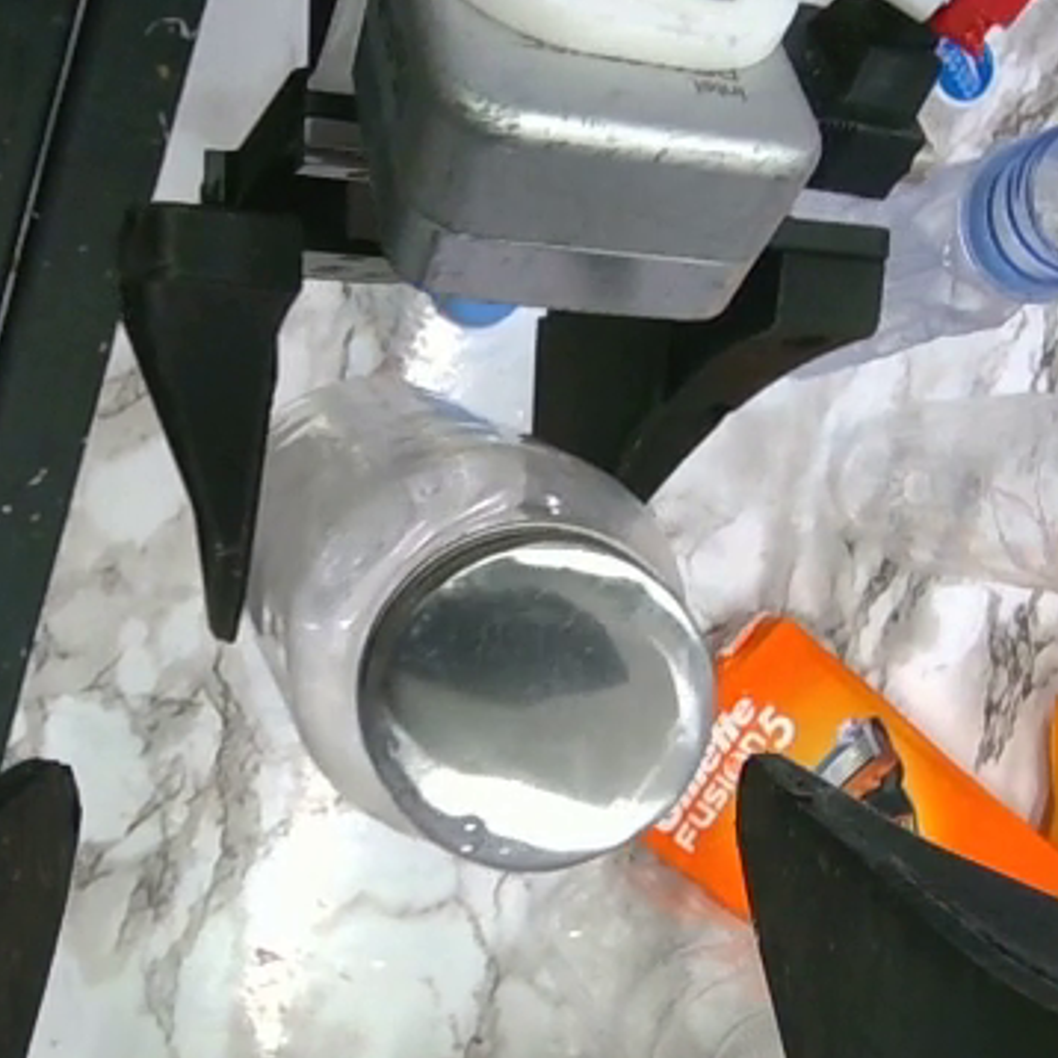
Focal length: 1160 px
Input: With the metal lid as the destination, does the orange snack pack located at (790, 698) travel closer to the camera or farther from the camera?
Output: closer
Input: Does the metal lid come in narrower than 30 mm? Reply YES or NO.
Output: NO
Input: Tell me whether the metal lid is left or right of the orange snack pack in the image.
Output: left
